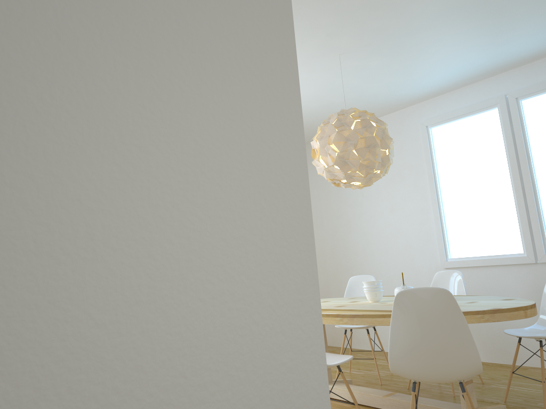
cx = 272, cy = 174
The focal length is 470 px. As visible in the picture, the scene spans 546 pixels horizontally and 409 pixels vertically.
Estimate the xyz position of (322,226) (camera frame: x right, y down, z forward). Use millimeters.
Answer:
(663, 683, 6272)

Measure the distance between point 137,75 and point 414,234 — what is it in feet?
17.0

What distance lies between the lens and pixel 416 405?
2407mm

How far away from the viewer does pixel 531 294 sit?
422cm

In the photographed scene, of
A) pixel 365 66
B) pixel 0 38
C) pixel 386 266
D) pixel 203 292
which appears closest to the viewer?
pixel 0 38

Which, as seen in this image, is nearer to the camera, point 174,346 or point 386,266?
point 174,346

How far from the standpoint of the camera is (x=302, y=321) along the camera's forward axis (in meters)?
0.39

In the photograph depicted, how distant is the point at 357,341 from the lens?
225 inches

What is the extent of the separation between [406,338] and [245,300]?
215 centimetres

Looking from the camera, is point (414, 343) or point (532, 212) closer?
point (414, 343)

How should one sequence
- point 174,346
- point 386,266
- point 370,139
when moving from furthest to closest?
point 386,266 → point 370,139 → point 174,346

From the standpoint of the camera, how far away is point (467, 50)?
3.98m

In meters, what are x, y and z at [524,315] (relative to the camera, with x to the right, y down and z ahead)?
(1.39, 0.78, 2.61)

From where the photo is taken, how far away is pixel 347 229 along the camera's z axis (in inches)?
234

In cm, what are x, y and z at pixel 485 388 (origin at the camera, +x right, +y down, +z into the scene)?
(164, 165, 365)

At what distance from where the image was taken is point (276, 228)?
0.39 metres

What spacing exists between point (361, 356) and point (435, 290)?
3372mm

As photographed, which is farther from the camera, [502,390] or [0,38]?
[502,390]

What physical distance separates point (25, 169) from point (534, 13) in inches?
155

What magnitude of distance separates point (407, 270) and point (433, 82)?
2.06 meters

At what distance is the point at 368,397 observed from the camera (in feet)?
11.2

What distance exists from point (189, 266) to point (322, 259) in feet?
19.8

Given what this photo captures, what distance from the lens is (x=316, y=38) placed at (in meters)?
3.54
